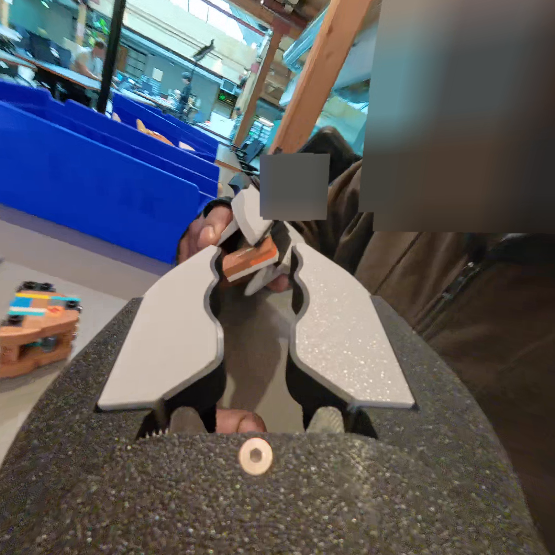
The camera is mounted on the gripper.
Tell me the distance from the viewpoint to the surface at (43, 354). Tell me briefly. Around 6.2 inches.
Which is farther away in this picture, the surface at (293, 441) or the surface at (106, 342)? Tell me briefly. It would be the surface at (106, 342).
How far would I have to move to get from the surface at (331, 390) to the surface at (293, 441) in a straight line? Tell me briefly. Roughly 0.7 inches.
Using depth, how far is the surface at (20, 148) from the surface at (338, 2)? Tell me briefly. Around 72.9 inches.
